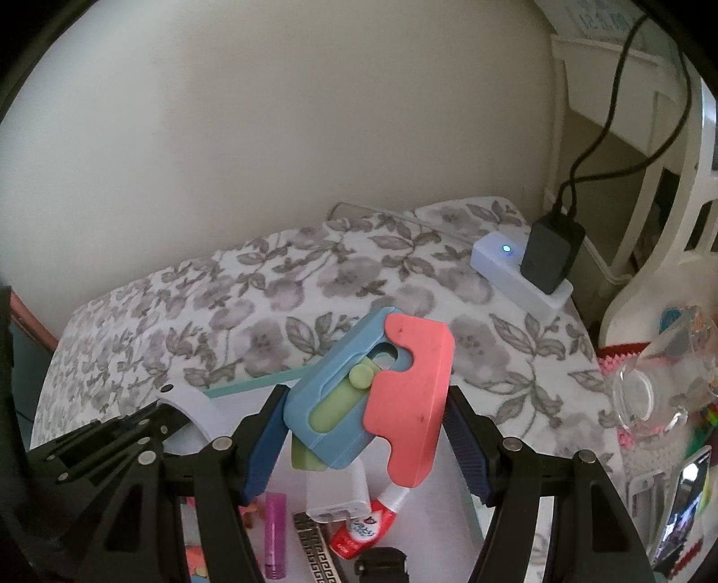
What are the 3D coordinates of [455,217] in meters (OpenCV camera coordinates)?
(0.126, -0.135, 0.348)

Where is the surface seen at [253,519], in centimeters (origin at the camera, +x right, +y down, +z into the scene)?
(-9.5, 17.5, 17.5)

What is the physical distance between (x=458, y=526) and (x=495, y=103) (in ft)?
1.627

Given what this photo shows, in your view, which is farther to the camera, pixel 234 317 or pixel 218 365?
pixel 234 317

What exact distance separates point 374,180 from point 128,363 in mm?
497

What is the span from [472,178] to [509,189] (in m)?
0.072

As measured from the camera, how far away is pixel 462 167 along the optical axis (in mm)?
363

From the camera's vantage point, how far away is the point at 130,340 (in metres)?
0.357

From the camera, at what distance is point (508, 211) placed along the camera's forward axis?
33.7 centimetres

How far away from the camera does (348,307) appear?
0.293 metres

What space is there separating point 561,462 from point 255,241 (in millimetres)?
461

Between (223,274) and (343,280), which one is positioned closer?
(343,280)

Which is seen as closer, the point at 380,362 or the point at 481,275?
the point at 380,362

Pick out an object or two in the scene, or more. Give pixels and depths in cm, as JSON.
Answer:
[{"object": "white power strip", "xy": [516, 274], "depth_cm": 23.9}, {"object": "black adapter", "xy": [552, 256], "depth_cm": 18.8}, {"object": "pink pen", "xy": [275, 534], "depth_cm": 15.5}, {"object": "red-and-white tube", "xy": [364, 529], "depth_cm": 14.8}, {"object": "white plug", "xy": [341, 493], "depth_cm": 15.2}]

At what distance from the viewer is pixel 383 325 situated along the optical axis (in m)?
0.118

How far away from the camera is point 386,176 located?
38.1cm

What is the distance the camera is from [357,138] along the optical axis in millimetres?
337

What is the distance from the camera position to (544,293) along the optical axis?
0.720 ft
